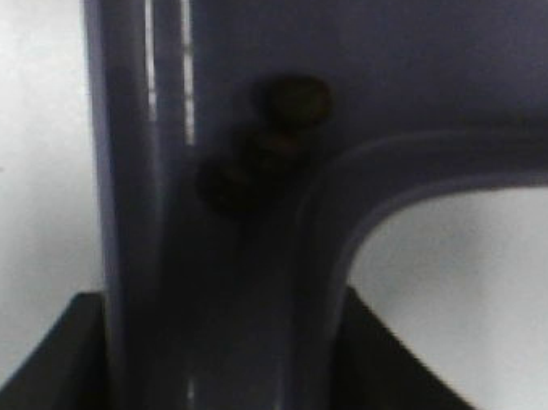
Operator: distance camera the point at (482, 117)
Roughly is fine.
Robot: 0.13 m
Operator: Estimate, in the real 3D scene, the distance from the point at (295, 209) to the point at (10, 339). Roughly is fine.
Robot: 0.05 m
Operator: distance camera the point at (10, 339)
Roughly is fine.
Robot: 0.13 m
Operator: Now find how far the point at (482, 117) is from the point at (152, 144). Roughly is fine.
Robot: 0.05 m
Operator: Report the depth value at the point at (453, 29). Roughly is fine.
Robot: 0.13 m
Operator: From this vantage point, how far off is the point at (295, 209)? Roughly is fine.
Robot: 0.13 m
Operator: Distance of the point at (120, 154) relative to the point at (453, 29)? Roughly is fine.
Robot: 0.06 m
Operator: does the camera sit more than 0.3 m from the point at (120, 154)
(Y/N)
Robot: N
